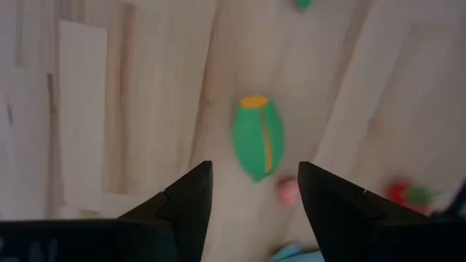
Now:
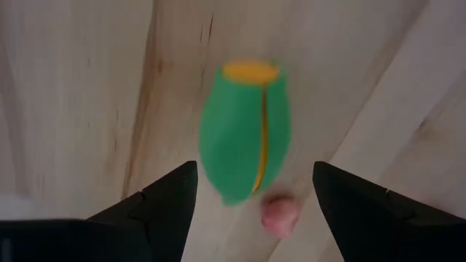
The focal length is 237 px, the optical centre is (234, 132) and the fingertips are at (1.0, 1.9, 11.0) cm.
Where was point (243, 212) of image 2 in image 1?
[265, 187]
